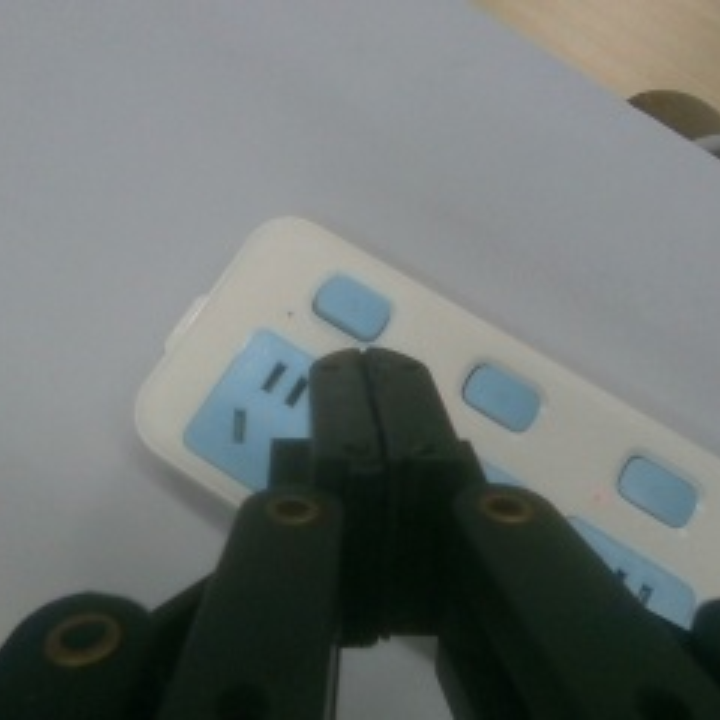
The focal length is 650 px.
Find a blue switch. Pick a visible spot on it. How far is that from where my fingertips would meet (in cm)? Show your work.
Where the fingertips would meet: pixel (356, 397), depth ≈ 11.2 cm
Blue switch: pixel (658, 487), depth ≈ 15.3 cm
Ahead = object depth − fingertip depth = 15.3 − 11.2 = 4.1 cm
Right of the fingertips ≈ 7.4 cm
Down from the fingertips ≈ 2.4 cm
Total distance = √(ahead² + right² + down²) = √(4.1² + 7.4² + 2.4²) = 8.8 cm
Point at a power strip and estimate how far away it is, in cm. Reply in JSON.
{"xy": [700, 535], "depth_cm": 15.0}
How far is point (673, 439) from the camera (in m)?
0.157
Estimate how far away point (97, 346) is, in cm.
18.7
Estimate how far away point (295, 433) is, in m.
0.152
